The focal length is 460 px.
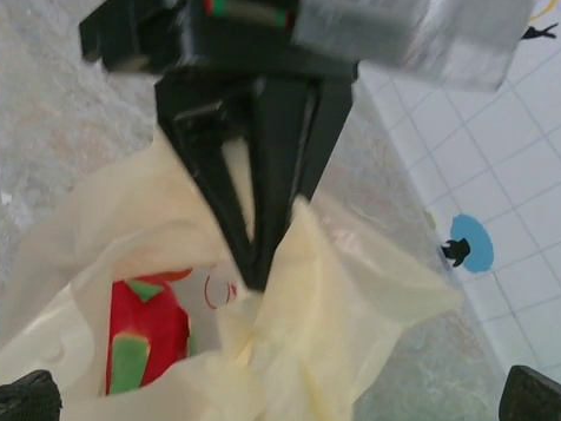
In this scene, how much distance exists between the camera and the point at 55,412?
9.2 centimetres

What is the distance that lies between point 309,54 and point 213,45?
0.122 ft

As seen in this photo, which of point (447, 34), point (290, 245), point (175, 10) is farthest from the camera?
point (290, 245)

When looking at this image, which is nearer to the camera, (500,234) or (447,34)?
(447,34)

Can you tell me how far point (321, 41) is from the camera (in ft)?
0.396

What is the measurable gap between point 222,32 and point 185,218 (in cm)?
11.3

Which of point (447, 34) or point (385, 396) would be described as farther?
point (385, 396)

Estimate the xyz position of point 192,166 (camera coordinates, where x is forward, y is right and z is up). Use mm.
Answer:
(178, -34, 17)

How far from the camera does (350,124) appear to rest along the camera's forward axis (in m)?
0.724

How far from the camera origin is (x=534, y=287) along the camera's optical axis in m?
0.608

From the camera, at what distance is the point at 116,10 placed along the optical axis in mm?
137

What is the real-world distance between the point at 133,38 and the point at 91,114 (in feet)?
1.293

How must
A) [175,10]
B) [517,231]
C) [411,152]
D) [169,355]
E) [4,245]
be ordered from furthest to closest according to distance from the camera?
[411,152] > [517,231] > [4,245] > [169,355] > [175,10]

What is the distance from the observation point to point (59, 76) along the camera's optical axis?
494mm

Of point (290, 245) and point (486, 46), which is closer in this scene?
point (486, 46)

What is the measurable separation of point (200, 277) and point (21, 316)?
0.534 ft

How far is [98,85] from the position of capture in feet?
1.688

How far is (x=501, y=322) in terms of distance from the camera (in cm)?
64.4

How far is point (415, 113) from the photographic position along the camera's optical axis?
752 mm

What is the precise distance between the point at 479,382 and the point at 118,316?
18.91 inches

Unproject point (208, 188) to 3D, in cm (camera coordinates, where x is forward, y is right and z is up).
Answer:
(17.8, -2.8, 0.9)

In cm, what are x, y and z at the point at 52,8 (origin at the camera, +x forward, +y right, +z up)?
(53.7, -26.7, 23.6)

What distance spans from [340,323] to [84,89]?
45.7cm
